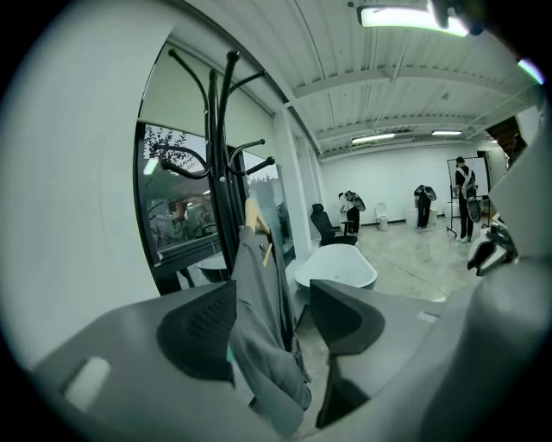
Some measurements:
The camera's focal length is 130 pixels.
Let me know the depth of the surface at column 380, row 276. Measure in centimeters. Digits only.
148.1
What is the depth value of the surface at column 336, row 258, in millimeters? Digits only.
1658
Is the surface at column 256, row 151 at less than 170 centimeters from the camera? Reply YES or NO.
YES
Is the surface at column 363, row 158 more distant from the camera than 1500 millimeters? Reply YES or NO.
YES
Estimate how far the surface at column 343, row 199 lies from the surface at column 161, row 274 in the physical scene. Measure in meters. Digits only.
4.314
